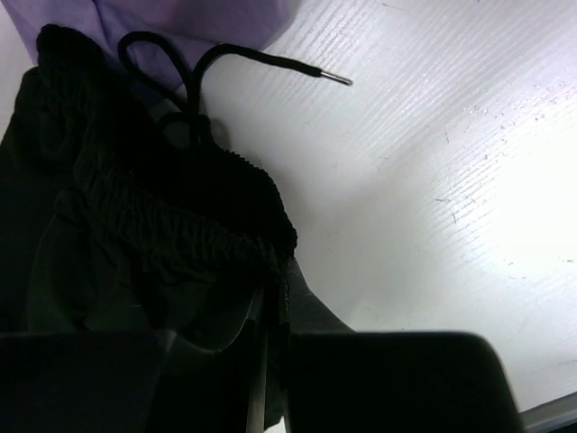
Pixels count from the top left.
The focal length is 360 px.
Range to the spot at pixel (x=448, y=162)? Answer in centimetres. Close to 19.6 centimetres.
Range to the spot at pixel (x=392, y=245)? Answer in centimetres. Close to 22.1 centimetres.
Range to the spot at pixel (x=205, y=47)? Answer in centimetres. Close to 20.3 centimetres.
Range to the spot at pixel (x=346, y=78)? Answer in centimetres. Close to 19.5 centimetres.
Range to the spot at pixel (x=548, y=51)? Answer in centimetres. Close to 16.7 centimetres.
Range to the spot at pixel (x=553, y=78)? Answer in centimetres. Close to 17.0 centimetres.
